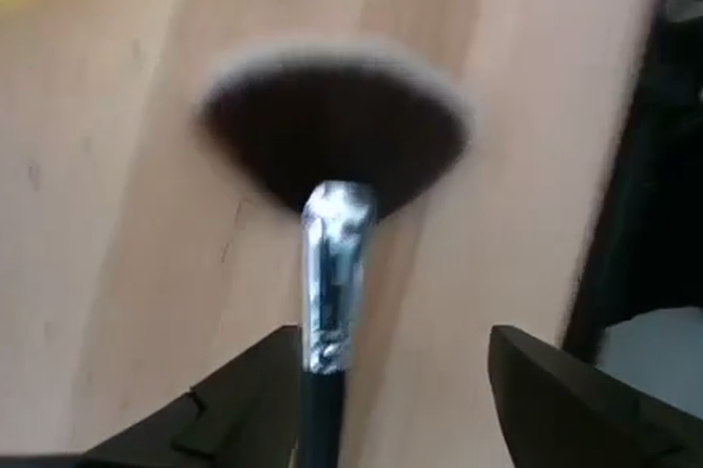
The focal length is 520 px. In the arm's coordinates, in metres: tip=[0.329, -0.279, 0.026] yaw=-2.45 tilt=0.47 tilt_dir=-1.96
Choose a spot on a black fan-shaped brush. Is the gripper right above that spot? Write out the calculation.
Black fan-shaped brush: pixel (337, 119)
Where the gripper would land: (350, 317)
Offset right in the picture ~ -0.001 m
Offset up in the picture ~ 0.050 m
Picture right, in the arm's axes = (cos(yaw), sin(yaw)) = (cos(-2.45), sin(-2.45)) = (-0.770, -0.638)
Picture up, in the arm's axes = (-sin(yaw), cos(yaw)) = (0.638, -0.770)
Move = offset right * picture right + offset up * picture up = -0.001 * (-0.770, -0.638) + 0.050 * (0.638, -0.770) = (0.033, -0.038) m
Goal = tip + move = (0.329, -0.279) + (0.033, -0.038) = (0.362, -0.317) m
Distance to move = sqrt(0.033**2 + (-0.038)**2) = 0.050 m
Lined up (within 0.02 m)? 0.050 >= 0.02, so no
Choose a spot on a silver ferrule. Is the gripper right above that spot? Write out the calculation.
Silver ferrule: pixel (340, 204)
Where the gripper would land: (350, 317)
Offset right in the picture ~ -0.003 m
Offset up in the picture ~ 0.028 m
Picture right, in the arm's axes = (cos(yaw), sin(yaw)) = (cos(-2.45), sin(-2.45)) = (-0.770, -0.638)
Picture up, in the arm's axes = (-sin(yaw), cos(yaw)) = (0.638, -0.770)
Move = offset right * picture right + offset up * picture up = -0.003 * (-0.770, -0.638) + 0.028 * (0.638, -0.770) = (0.020, -0.020) m
Goal = tip + move = (0.329, -0.279) + (0.020, -0.020) = (0.349, -0.299) m
Distance to move = sqrt(0.020**2 + (-0.020)**2) = 0.028 m
Lined up (within 0.02 m)? 0.028 >= 0.02, so no
